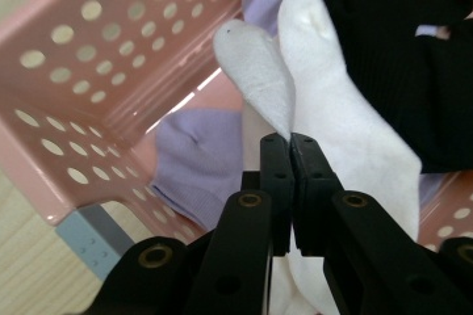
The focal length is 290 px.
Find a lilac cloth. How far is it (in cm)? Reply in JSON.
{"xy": [200, 167], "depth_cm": 17.4}
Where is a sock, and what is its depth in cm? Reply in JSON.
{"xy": [263, 83], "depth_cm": 11.1}
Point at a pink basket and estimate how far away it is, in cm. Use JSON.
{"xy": [97, 62], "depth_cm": 13.9}
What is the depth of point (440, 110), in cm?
16.6
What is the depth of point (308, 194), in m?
0.082
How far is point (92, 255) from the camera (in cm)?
9.6
